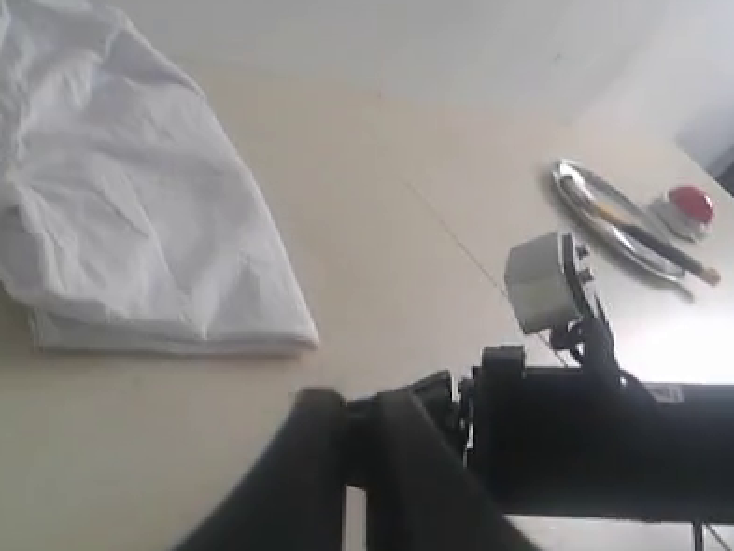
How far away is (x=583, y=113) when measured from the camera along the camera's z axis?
1538 millimetres

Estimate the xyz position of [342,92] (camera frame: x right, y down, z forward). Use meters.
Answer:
(-0.029, -0.217, 1.082)

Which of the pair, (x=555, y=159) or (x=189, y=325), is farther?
(x=555, y=159)

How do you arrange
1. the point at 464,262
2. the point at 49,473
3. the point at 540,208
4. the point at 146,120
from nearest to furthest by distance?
the point at 49,473 → the point at 146,120 → the point at 464,262 → the point at 540,208

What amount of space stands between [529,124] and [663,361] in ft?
1.67

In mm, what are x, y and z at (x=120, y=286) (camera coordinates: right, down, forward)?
(-148, 7, 553)

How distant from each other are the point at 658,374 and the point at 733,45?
895 millimetres

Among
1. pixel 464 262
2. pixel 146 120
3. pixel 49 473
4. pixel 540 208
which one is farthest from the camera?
pixel 540 208

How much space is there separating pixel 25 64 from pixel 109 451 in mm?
304

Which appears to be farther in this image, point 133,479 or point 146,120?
point 146,120

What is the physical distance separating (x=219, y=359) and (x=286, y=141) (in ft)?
1.14

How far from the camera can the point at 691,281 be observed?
53.12 inches

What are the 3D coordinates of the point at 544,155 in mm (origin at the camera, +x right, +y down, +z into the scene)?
(265, -179, 1365)

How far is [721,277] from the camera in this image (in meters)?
1.46

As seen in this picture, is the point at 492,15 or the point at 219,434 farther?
the point at 492,15

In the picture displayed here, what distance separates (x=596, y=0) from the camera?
4.124ft

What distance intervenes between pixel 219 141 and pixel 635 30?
888 mm

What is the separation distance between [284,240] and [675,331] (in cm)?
60.8

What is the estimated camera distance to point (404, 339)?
77.1 centimetres

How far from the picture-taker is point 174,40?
86.1 cm

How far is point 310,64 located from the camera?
1.01 m

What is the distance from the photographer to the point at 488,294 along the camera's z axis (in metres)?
0.92

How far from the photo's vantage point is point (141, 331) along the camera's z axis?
563mm
